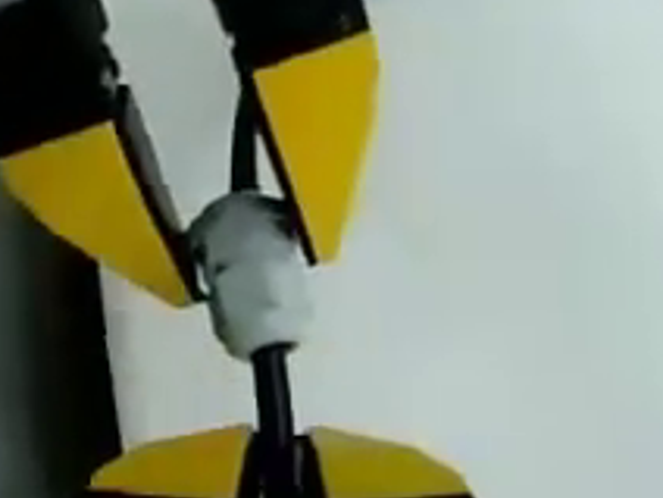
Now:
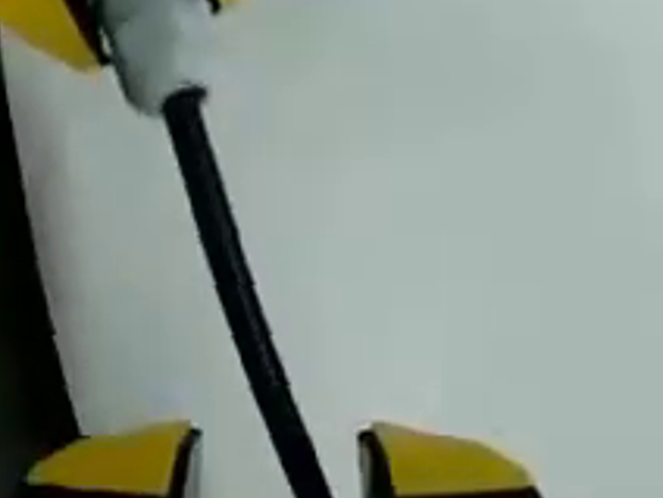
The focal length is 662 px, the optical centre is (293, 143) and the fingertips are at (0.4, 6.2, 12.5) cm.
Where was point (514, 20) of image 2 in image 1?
[577, 199]
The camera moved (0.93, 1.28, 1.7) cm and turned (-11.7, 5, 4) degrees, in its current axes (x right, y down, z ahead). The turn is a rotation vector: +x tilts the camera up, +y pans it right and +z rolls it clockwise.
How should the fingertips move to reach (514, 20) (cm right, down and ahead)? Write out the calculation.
Same point in image 1: (577, 199)
Lens distortion: too large to triangulate
Estimated depth ≈ 26.0 cm
Right of the camera ≈ 9.1 cm
Down from the camera ≈ -5.1 cm
From the fingertips = (right, down, depth) − fingertips = (9.1, -5.1, 26.0) − (0.4, 6.2, 12.5) = (8.7, -11.3, 13.5) cm
Between the fingers? no
